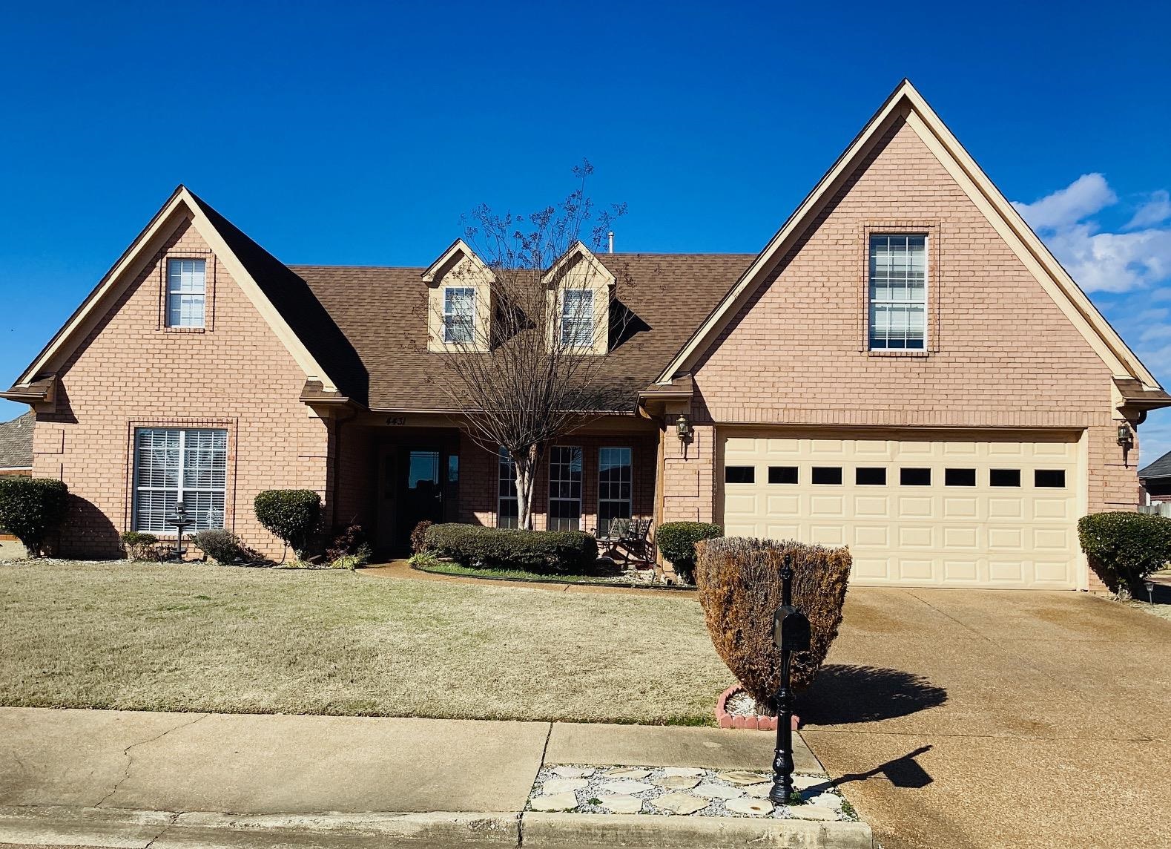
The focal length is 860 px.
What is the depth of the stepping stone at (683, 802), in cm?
507.0
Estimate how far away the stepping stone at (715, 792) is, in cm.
526.6
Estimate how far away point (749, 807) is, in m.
5.039
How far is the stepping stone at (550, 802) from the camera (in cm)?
508.6
